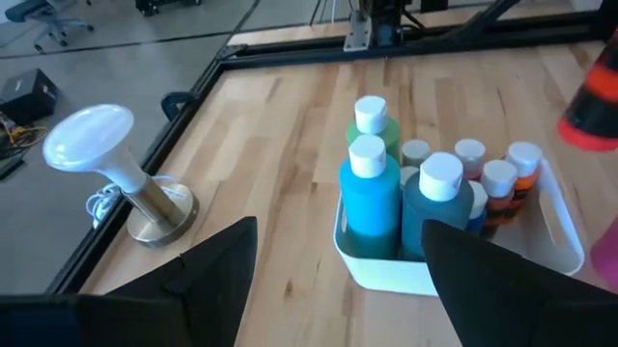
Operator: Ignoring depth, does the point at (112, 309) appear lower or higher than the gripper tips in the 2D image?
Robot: Lower.
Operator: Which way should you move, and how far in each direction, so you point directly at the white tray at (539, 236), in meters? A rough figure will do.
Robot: 0.21 m right, then 0.10 m down.
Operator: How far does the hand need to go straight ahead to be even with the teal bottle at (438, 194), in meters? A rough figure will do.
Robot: 0.10 m.
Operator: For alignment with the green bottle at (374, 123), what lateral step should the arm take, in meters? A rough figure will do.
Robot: 0.04 m right.
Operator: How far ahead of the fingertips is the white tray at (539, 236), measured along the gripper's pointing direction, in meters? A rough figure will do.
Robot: 0.17 m.
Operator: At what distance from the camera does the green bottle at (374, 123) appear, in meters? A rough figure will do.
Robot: 0.26 m.
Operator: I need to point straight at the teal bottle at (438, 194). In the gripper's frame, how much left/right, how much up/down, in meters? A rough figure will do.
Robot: 0.08 m right, then 0.03 m down.
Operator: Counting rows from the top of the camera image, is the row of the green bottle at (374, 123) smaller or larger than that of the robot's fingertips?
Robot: Smaller.
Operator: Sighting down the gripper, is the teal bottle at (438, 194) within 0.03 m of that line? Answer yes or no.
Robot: No.
